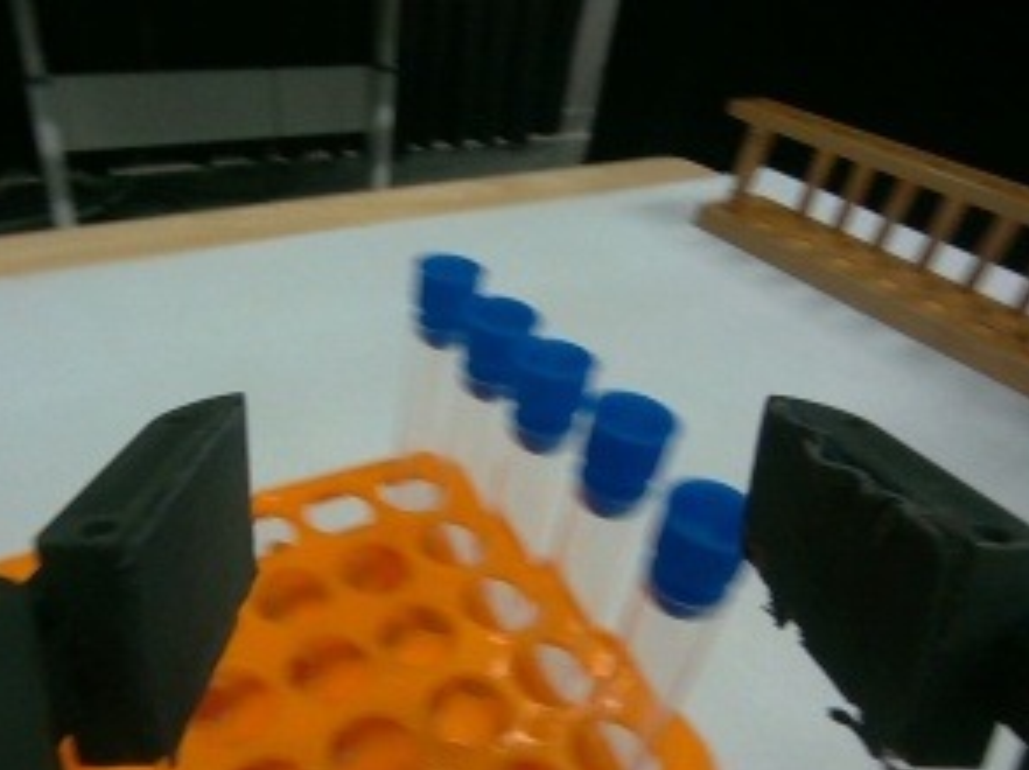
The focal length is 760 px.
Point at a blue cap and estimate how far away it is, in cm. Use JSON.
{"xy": [694, 561], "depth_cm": 11.6}
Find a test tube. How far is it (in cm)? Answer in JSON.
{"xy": [449, 274], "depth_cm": 18.0}
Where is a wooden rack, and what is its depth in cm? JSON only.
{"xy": [1020, 344], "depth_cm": 41.1}
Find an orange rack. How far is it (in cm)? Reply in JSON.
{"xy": [428, 708], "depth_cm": 16.4}
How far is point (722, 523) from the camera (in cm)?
11.1
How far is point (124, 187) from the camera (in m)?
2.02
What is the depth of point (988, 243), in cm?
43.8
